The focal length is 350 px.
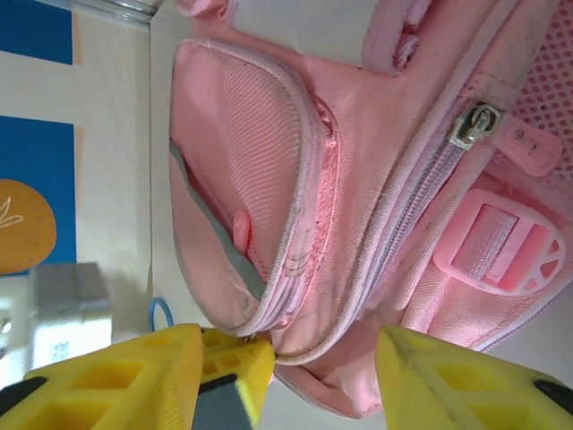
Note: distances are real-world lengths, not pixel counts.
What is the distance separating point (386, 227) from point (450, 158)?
33 mm

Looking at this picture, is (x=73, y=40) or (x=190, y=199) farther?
(x=73, y=40)

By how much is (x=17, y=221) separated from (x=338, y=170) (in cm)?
66.7

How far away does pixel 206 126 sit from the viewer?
0.23 meters

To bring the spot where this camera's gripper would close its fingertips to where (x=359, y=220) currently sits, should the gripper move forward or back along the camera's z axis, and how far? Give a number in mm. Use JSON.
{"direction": "forward", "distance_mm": 42}

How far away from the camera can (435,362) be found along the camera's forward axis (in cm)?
7.1

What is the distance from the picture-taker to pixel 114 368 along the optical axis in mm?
72

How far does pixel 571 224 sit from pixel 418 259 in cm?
5.0

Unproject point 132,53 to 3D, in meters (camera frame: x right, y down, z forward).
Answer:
(-0.310, -0.328, 0.709)

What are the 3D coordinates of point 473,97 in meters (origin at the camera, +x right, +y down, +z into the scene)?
(0.057, -0.035, 0.105)

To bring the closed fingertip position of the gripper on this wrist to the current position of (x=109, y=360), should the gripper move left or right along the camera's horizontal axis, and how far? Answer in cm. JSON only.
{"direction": "left", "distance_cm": 3.7}

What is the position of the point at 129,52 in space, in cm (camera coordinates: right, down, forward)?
(-31.5, -32.9, 70.6)

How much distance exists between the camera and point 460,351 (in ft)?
0.24

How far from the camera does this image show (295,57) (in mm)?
151

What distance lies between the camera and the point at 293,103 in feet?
0.47

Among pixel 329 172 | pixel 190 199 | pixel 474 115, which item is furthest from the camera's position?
pixel 190 199

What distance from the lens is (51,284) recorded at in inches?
4.86

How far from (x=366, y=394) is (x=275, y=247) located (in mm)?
88

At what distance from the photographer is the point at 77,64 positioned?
2.139 feet

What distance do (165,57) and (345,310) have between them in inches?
24.30

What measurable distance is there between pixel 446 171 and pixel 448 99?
0.02 metres

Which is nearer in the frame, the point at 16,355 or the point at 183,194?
the point at 16,355

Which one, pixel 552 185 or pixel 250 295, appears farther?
pixel 250 295

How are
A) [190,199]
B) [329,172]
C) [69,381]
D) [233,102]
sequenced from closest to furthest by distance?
[69,381]
[329,172]
[233,102]
[190,199]

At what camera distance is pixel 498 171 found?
0.12 meters

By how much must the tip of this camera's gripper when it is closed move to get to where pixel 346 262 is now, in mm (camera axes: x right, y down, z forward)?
(25, -13, 54)

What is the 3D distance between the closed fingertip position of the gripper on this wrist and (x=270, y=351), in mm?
116
